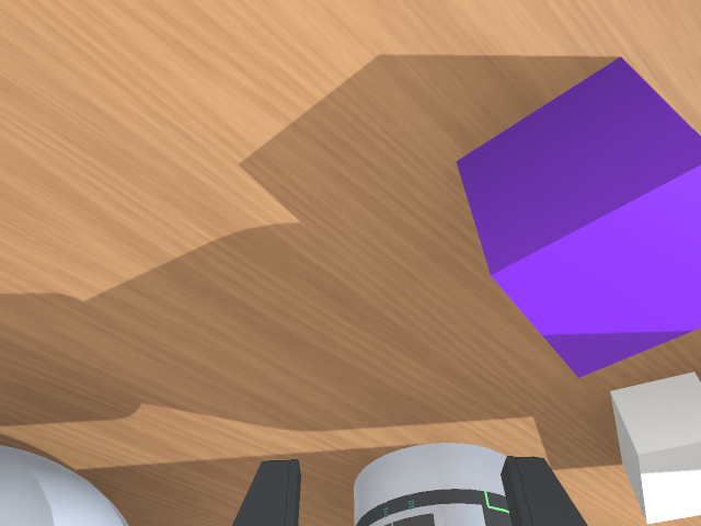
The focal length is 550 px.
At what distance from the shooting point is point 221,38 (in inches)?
3.54

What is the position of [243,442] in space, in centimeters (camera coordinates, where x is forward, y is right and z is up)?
(17.1, -3.3, -5.6)

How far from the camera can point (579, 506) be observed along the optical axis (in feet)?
0.668

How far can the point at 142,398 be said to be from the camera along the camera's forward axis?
15.5 centimetres

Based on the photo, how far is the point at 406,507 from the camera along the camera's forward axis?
0.161 meters

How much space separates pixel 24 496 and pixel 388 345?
10.0 cm

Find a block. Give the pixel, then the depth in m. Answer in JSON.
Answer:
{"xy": [662, 445], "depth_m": 0.141}

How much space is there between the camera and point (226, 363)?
0.145 metres

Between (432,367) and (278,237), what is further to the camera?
(432,367)

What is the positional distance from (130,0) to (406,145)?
0.052 metres

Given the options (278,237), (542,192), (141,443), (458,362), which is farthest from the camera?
(141,443)

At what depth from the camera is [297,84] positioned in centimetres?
9.5

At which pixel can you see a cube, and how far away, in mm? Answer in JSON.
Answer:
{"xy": [595, 218], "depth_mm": 75}

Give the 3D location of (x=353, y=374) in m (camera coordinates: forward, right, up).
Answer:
(0.149, 0.001, -0.030)

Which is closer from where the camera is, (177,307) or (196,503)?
(177,307)

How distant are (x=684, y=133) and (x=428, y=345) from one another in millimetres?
82

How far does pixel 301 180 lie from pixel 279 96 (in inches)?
0.69

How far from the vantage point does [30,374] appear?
147 millimetres

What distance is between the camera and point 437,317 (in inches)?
5.30
